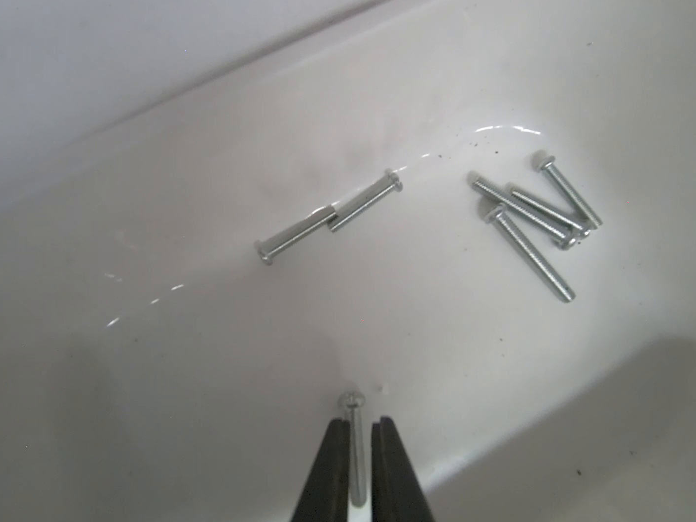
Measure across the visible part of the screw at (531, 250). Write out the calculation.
Physical size ≈ 4.4 cm
Edges: (492, 209), (574, 296)
Apparent size = √((574 - 492)² + (296 - 209)²) = 120 px
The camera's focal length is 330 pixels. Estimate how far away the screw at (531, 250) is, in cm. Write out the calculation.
Depth = focal length × physical size / apparent size = 330 × 4.4 / 120 = 12.1 cm
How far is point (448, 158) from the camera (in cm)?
13.5
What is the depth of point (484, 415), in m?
0.122
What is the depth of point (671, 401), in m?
0.125
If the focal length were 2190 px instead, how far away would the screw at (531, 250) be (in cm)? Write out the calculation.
Depth = focal length × physical size / apparent size = 2190 × 4.4 / 120 = 80.3 cm
